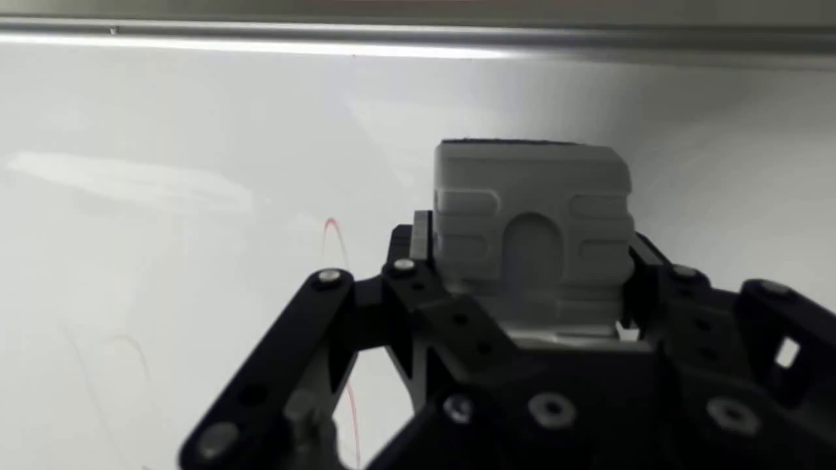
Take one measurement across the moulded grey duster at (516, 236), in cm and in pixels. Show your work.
Actual span ≈ 6.0 cm
Opposite edges: (431, 231), (629, 243)
Apparent span = √((629 − 431)² + (243 − 231)²) = 198 px
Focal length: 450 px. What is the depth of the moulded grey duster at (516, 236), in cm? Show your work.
Distance from the camera = focal length × actual span ÷ apparent span = 450 × 6.0 ÷ 198 = 13.6 cm
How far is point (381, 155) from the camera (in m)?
0.252
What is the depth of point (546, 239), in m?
0.138
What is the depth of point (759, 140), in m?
0.203
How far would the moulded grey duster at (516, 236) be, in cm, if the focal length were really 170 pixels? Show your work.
Distance from the camera = focal length × actual span ÷ apparent span = 170 × 6.0 ÷ 198 = 5.2 cm
